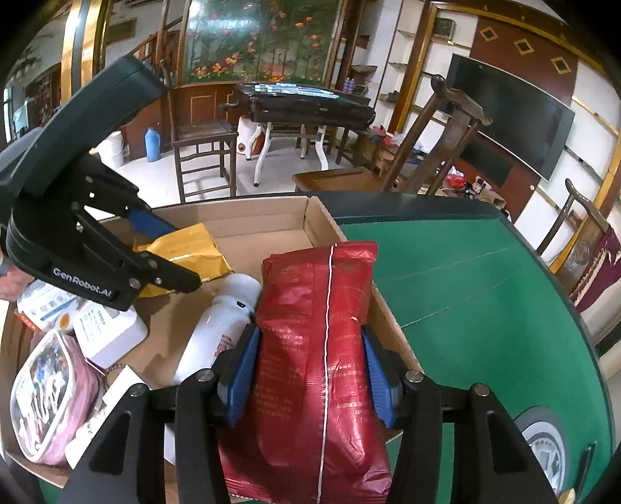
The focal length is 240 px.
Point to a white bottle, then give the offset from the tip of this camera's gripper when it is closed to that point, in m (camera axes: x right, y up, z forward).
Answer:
(221, 322), offset (-0.047, 0.007, -0.008)

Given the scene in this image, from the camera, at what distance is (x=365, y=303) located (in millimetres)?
118

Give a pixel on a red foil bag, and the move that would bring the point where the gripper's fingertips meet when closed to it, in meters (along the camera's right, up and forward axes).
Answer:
(318,333), offset (0.005, 0.005, -0.020)

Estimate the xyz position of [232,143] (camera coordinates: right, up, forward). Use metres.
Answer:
(-0.465, 0.781, 1.291)

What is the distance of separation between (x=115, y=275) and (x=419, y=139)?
9.254ft

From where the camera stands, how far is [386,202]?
0.317 meters

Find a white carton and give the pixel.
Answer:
[109,333]

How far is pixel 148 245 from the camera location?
164 mm

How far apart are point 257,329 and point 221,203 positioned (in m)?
0.129

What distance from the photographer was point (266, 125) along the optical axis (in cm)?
157.2

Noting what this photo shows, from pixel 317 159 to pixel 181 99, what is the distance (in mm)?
1662

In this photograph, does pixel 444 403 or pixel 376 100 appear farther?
pixel 376 100

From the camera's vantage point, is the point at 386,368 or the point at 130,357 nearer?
the point at 386,368

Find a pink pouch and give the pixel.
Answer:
(51, 392)

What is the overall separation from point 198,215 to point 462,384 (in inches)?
10.64

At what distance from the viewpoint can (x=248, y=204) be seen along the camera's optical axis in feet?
0.667

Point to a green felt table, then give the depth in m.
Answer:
[485, 291], 0.235 m

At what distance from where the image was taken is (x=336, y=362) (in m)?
0.098

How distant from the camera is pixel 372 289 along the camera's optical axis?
0.497 ft

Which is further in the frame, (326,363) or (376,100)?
(376,100)

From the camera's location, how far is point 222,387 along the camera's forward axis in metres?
0.071

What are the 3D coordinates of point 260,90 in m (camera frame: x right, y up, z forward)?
(-0.283, 1.088, 1.142)
